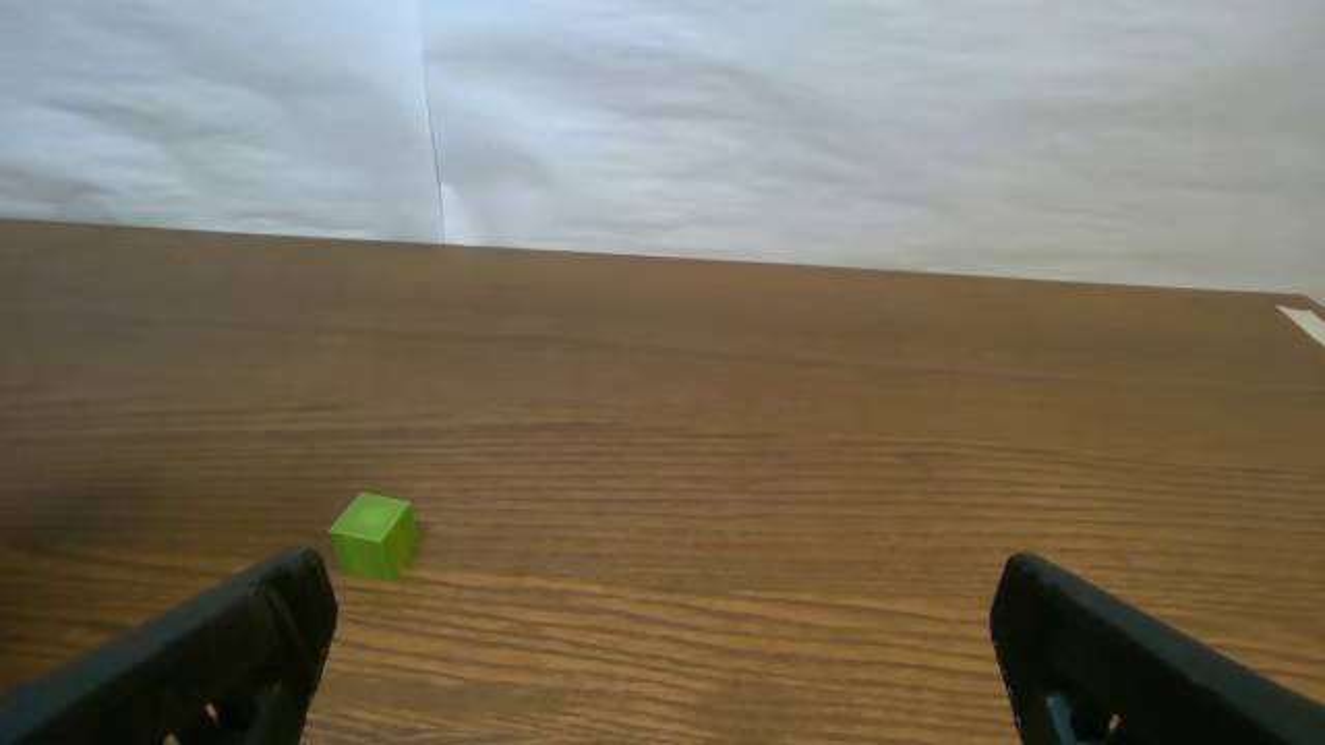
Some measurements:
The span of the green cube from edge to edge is 3.8 cm.
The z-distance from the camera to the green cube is 29.8 cm.
